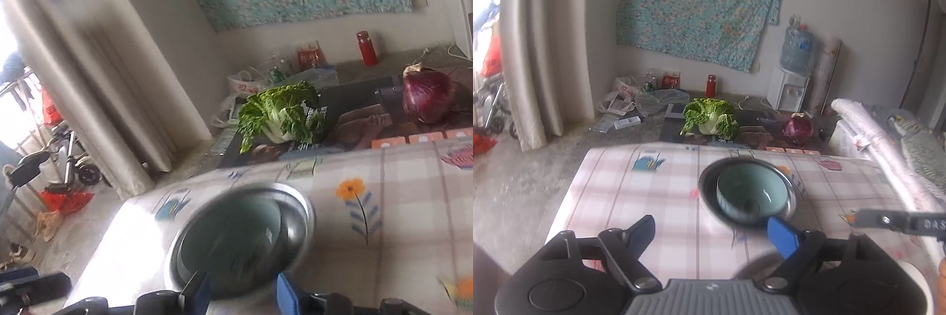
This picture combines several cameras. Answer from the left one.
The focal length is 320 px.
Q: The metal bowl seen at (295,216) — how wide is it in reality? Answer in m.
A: around 0.165 meters
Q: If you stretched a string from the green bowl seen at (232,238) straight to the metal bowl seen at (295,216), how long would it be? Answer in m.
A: around 0.071 meters
